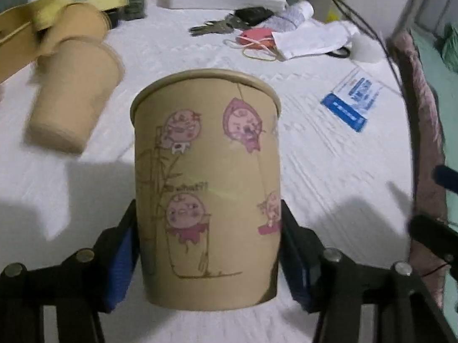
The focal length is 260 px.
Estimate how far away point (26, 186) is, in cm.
18.0
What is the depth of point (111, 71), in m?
0.206
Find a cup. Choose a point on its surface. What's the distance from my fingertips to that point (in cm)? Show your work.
Where the fingertips would meet: pixel (206, 206), depth ≈ 13.1 cm
Cup: pixel (205, 126), depth ≈ 8.9 cm
Ahead = object depth − fingertip depth = 8.9 − 13.1 = -4.2 cm
Right of the fingertips ≈ 0.0 cm
Down from the fingertips ≈ -3.9 cm
Total distance = √(ahead² + right² + down²) = √((-4.2)² + 0.0² + (-3.9)²) = 5.7 cm
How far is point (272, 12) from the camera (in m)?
0.361
